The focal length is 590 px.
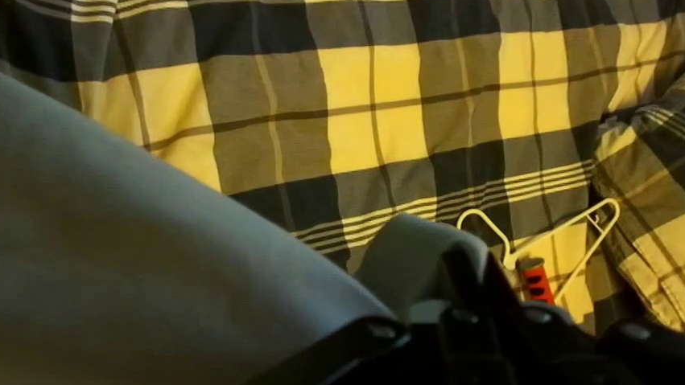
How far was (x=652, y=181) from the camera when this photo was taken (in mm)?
956

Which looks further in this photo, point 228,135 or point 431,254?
point 228,135

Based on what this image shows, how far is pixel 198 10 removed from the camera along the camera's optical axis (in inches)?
26.01

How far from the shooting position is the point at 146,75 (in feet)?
2.04

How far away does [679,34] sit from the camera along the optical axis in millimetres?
1096

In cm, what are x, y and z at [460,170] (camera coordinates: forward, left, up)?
(85.4, -17.0, 3.1)

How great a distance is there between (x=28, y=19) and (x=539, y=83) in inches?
27.54

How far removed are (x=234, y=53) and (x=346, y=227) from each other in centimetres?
24.9

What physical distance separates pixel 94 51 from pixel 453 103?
1.556ft

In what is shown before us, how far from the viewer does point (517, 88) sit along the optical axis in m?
0.91

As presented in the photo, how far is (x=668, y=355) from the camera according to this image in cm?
10.8

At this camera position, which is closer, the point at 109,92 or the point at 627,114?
the point at 109,92

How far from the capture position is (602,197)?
1.00 metres

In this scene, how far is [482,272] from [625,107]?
101.1 centimetres

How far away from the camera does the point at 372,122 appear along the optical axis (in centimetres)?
78.1

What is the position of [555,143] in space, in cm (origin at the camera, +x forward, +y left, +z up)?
(95.3, -34.4, 7.9)

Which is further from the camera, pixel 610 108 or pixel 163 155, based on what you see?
pixel 610 108
